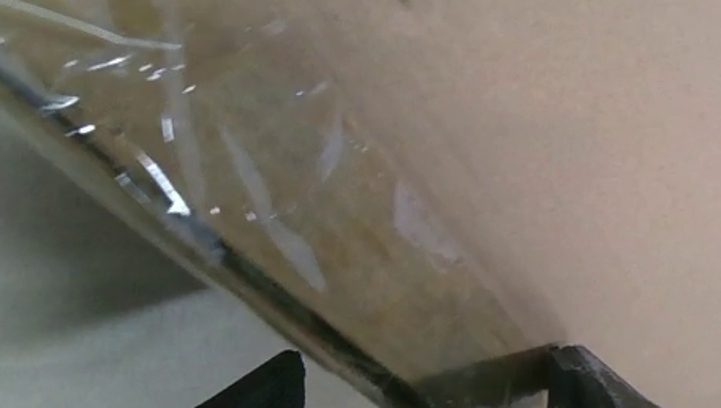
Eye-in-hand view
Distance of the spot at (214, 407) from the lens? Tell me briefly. The camera sees the spot at (214, 407) at a depth of 4.4 in.
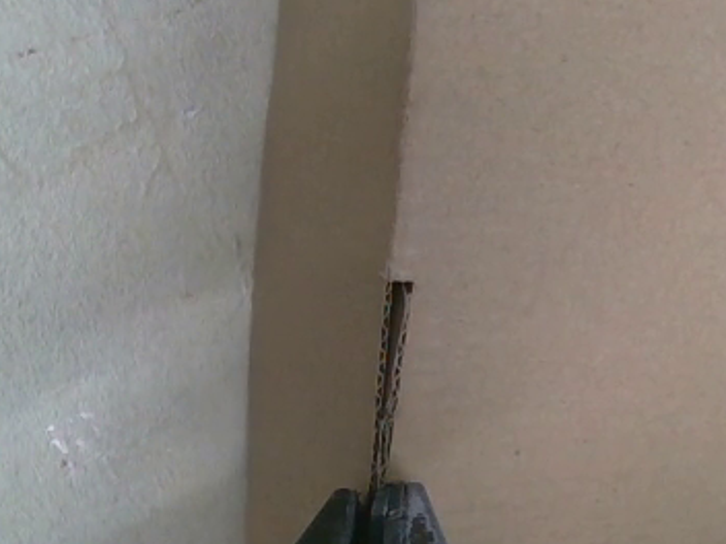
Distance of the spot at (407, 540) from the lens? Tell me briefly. The camera sees the spot at (407, 540) at a depth of 4.5 in.
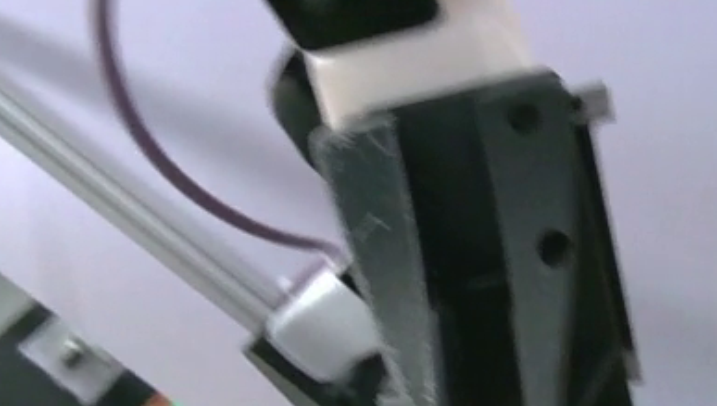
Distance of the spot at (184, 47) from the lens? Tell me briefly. The camera sees the spot at (184, 47) at a depth of 31.7 in.
